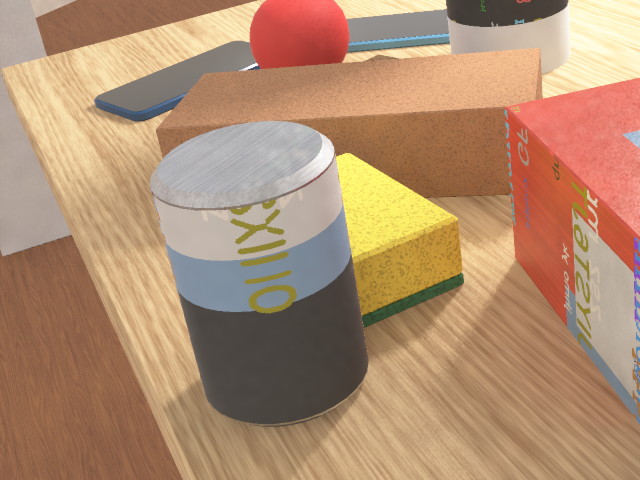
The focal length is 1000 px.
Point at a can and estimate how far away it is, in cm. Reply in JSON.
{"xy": [264, 270], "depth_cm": 37.8}
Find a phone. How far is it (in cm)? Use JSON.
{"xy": [173, 82], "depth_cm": 80.8}
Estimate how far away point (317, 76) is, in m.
0.630
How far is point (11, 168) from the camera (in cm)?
243.4
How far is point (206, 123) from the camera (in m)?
0.589
